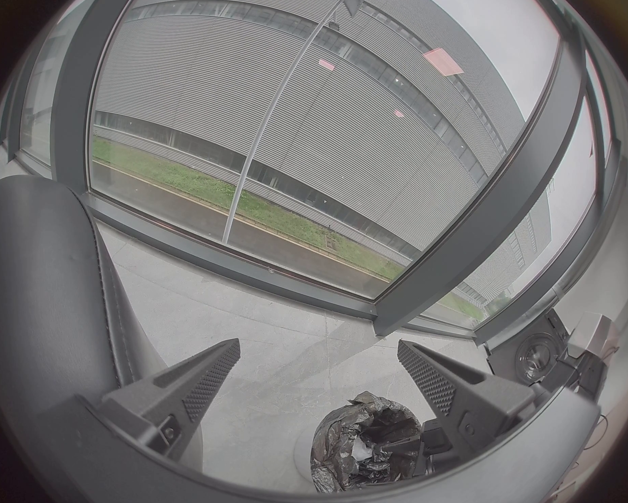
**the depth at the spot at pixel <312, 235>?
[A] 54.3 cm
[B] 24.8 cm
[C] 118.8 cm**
A

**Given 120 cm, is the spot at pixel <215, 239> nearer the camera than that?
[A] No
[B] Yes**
B

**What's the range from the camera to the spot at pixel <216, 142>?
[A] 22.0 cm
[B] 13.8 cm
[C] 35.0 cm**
C

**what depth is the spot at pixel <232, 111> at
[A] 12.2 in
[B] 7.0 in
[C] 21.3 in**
A

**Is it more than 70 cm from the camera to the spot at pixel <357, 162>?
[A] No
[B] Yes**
A

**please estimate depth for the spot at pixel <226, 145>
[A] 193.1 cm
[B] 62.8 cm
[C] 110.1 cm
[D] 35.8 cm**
D

